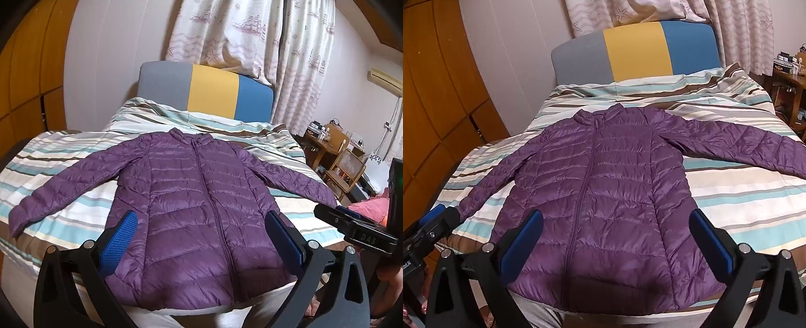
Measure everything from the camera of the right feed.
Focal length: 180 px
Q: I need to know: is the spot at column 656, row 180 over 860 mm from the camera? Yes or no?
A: no
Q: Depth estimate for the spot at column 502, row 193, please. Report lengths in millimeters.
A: About 460 mm.
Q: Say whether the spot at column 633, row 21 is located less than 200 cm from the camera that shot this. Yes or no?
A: yes
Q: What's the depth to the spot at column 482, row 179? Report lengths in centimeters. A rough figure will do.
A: That's 54 cm.
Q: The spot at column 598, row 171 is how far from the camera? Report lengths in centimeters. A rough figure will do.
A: Around 41 cm.
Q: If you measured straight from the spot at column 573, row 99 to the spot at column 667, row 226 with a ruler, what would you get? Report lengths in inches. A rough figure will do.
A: Estimated: 35 in.
